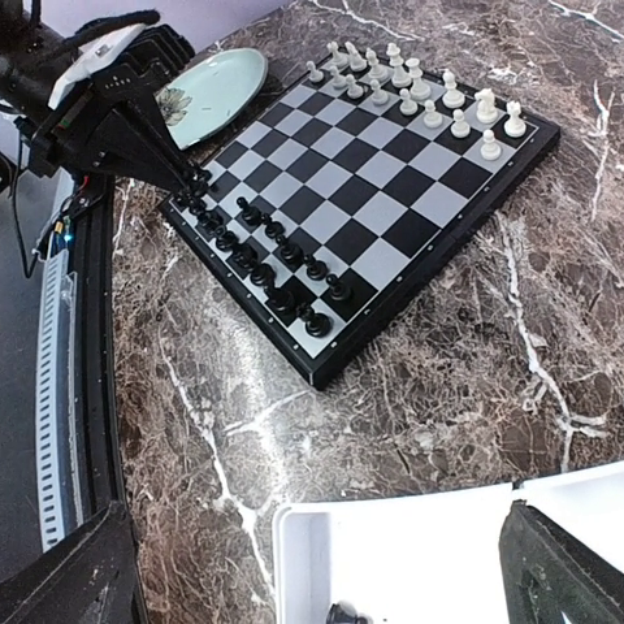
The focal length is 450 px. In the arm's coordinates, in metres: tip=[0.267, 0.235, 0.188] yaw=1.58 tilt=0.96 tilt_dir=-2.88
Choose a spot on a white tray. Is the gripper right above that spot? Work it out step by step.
White tray: at (414, 559)
Going straight down, the gripper lands at: (420, 526)
Offset right in the image ≈ -0.004 m
Offset up in the image ≈ -0.020 m
Image right, in the arm's axes = (cos(yaw), sin(yaw)) = (cos(1.58), sin(1.58)) = (-0.009, 1.000)
Image up, in the arm's axes = (-sin(yaw), cos(yaw)) = (-1.000, -0.009)
Move = offset right × image right + offset up × image up = -0.004 × (-0.009, 1.000) + (-0.020) × (-1.000, -0.009) = (0.020, -0.004) m
Goal = tip + move = (0.267, 0.235) + (0.020, -0.004) = (0.287, 0.231) m
Distance to move = √(0.020² + (-0.004)²) = 0.02040 m
Lined up (within 0.02 m)? 0.02040 ≥ 0.02, so no
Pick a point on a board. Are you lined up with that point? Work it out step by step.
Board: at (378, 194)
Going straight down, the gripper lands at: (420, 526)
Offset right in the image ≈ -0.007 m
Offset up in the image ≈ 0.241 m
Image right, in the arm's axes = (cos(yaw), sin(yaw)) = (cos(1.58), sin(1.58)) = (-0.009, 1.000)
Image up, in the arm's axes = (-sin(yaw), cos(yaw)) = (-1.000, -0.009)
Move = offset right × image right + offset up × image up = -0.007 × (-0.009, 1.000) + 0.241 × (-1.000, -0.009) = (-0.241, -0.009) m
Goal = tip + move = (0.267, 0.235) + (-0.241, -0.009) = (0.026, 0.226) m
Distance to move = √((-0.241)² + (-0.009)²) = 0.241 m
Lined up (within 0.02 m)? 0.241 ≥ 0.02, so no
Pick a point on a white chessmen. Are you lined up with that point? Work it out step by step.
White chessmen: at (515, 126)
Going straight down, the gripper lands at: (420, 526)
Offset right in the image ≈ 0.114 m
Offset up in the image ≈ 0.276 m
Image right, in the arm's axes = (cos(yaw), sin(yaw)) = (cos(1.58), sin(1.58)) = (-0.009, 1.000)
Image up, in the arm's axes = (-sin(yaw), cos(yaw)) = (-1.000, -0.009)
Move = offset right × image right + offset up × image up = 0.114 × (-0.009, 1.000) + 0.276 × (-1.000, -0.009) = (-0.277, 0.112) m
Goal = tip + move = (0.267, 0.235) + (-0.277, 0.112) = (-0.010, 0.347) m
Distance to move = √((-0.277)² + 0.112²) = 0.299 m
Lined up (within 0.02 m)? 0.299 ≥ 0.02, so no
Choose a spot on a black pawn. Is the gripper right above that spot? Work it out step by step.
Black pawn: at (316, 267)
Going straight down, the gripper lands at: (420, 526)
Offset right in the image ≈ -0.057 m
Offset up in the image ≈ 0.181 m
Image right, in the arm's axes = (cos(yaw), sin(yaw)) = (cos(1.58), sin(1.58)) = (-0.009, 1.000)
Image up, in the arm's axes = (-sin(yaw), cos(yaw)) = (-1.000, -0.009)
Move = offset right × image right + offset up × image up = -0.057 × (-0.009, 1.000) + 0.181 × (-1.000, -0.009) = (-0.180, -0.059) m
Goal = tip + move = (0.267, 0.235) + (-0.180, -0.059) = (0.087, 0.176) m
Distance to move = √((-0.180)² + (-0.059)²) = 0.189 m
Lined up (within 0.02 m)? 0.189 ≥ 0.02, so no
